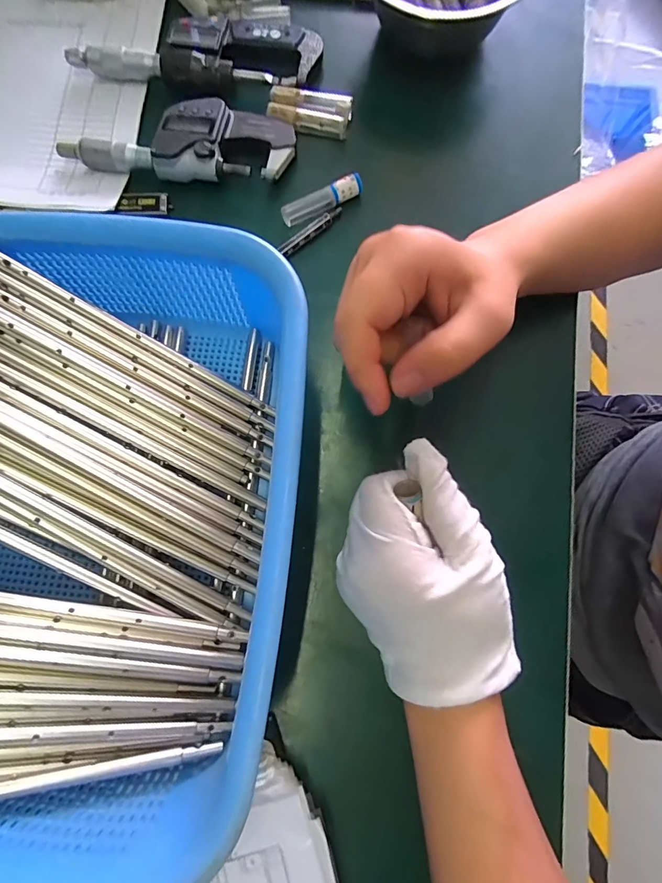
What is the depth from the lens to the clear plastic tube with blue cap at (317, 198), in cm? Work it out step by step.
Opposite edges: (282, 220), (361, 181)
Actual size across the view: about 6.0 cm
Size in the image = sqrt((361 - 282)^2 + (220 - 181)^2) = 88 px
Focal length: about 410 px
Depth = focal length * actual size / size in the image = 410 * 6.0 / 88 = 28.0 cm
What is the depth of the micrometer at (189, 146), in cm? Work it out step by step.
Opposite edges: (56, 143), (296, 143)
Actual size across the view: about 16.4 cm
Size in the image = 296 - 56 = 240 px
Depth = focal length * actual size / size in the image = 410 * 16.4 / 240 = 28.0 cm
